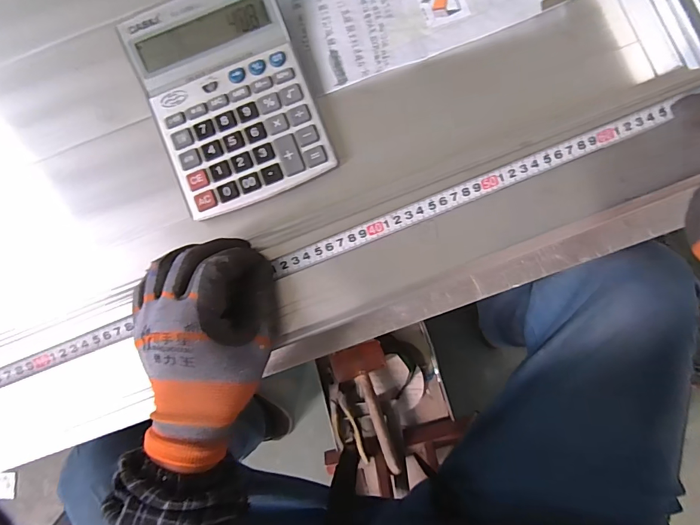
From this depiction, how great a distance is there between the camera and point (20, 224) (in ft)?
1.55

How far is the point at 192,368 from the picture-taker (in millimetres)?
274

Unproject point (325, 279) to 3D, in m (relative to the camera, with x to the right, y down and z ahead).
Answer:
(-0.021, 0.014, 0.340)

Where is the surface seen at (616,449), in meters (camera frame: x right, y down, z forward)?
(0.265, 0.187, 0.408)

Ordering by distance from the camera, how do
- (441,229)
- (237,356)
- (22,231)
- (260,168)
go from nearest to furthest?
1. (237,356)
2. (441,229)
3. (260,168)
4. (22,231)

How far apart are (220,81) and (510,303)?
63.8 cm

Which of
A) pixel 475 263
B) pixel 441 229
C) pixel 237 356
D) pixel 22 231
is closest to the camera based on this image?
pixel 237 356

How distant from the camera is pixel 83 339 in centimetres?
33.9

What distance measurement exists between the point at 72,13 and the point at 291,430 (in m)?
0.82

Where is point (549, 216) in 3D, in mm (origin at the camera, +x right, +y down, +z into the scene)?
(162, -38, 333)

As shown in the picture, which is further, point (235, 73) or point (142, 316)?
point (235, 73)

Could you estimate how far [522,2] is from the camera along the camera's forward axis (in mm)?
386

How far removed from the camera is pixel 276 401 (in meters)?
0.92

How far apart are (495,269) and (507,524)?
0.24 metres

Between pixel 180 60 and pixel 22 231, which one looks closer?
pixel 180 60

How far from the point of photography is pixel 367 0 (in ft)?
1.32

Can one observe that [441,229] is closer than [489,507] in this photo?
Yes

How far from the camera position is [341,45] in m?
0.40

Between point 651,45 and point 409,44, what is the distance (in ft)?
0.72

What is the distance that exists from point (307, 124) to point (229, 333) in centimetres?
20.3

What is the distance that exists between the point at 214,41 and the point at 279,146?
0.12 meters

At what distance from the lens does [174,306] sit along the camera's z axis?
28.1cm

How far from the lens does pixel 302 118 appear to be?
14.77 inches
